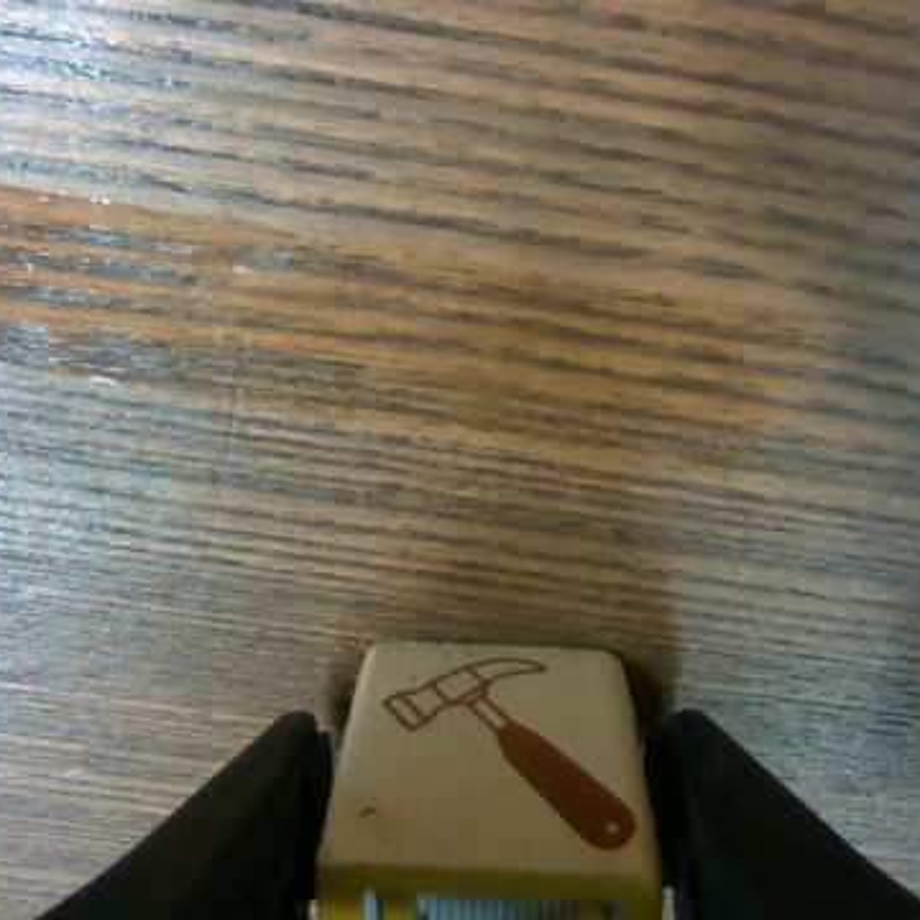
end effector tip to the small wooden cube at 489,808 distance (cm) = 2.0
